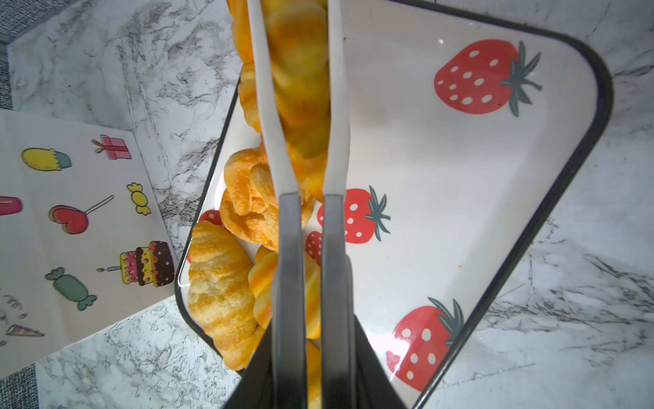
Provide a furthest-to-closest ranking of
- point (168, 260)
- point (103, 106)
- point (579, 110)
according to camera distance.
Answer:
point (103, 106)
point (168, 260)
point (579, 110)

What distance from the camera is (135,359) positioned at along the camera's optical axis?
1.093 feet

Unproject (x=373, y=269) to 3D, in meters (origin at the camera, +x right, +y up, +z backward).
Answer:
(0.050, -0.059, -0.200)

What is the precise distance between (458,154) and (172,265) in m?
0.325

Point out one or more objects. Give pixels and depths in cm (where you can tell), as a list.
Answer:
- strawberry-print tray (566,159): 14.5 cm
- long fake bread (300,89)

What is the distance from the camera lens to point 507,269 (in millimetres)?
155

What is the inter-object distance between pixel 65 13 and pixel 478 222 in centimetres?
62.3

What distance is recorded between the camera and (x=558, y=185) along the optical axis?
0.469ft

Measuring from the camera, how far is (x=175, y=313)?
29.8 cm

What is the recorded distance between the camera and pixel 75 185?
23.2 centimetres

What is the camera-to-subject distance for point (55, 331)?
182 mm

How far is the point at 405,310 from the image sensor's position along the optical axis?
192mm

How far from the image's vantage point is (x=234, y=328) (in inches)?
8.57

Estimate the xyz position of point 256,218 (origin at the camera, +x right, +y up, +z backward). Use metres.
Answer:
(-0.052, -0.017, -0.194)

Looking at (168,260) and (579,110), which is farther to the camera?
(168,260)

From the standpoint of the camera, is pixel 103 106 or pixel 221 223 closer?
pixel 221 223

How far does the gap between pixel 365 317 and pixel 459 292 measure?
79mm

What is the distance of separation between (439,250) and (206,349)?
28.7 centimetres
